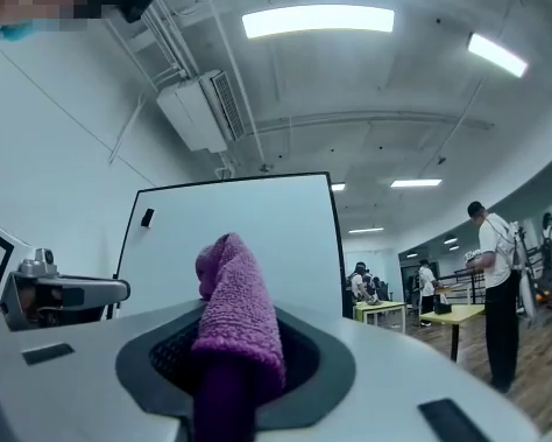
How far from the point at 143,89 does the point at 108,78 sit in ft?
1.588

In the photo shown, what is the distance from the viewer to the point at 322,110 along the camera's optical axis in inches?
91.05

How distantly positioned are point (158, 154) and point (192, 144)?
18.78 inches

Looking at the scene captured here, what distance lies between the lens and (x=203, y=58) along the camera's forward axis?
1.463 meters

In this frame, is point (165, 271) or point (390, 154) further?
point (390, 154)

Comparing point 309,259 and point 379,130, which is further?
point 379,130

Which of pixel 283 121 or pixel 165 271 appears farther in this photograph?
pixel 283 121

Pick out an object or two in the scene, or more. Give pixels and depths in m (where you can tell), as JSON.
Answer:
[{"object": "whiteboard", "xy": [282, 230], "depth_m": 0.813}, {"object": "cloth", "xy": [234, 342]}]

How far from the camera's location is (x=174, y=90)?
1323 millimetres

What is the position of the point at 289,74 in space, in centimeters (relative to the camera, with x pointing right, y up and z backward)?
(23.8, 178.1, -180.4)

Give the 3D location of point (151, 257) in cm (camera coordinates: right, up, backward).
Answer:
(-65.2, -20.1, -78.4)

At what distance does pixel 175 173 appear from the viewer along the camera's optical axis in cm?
199.4

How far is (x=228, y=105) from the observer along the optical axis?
1642 millimetres

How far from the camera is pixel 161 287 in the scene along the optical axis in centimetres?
73.0

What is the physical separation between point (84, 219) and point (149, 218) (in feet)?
2.062

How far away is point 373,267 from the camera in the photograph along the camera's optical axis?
16.516ft

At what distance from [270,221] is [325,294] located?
400 millimetres

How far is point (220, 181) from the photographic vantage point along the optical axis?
0.922 metres
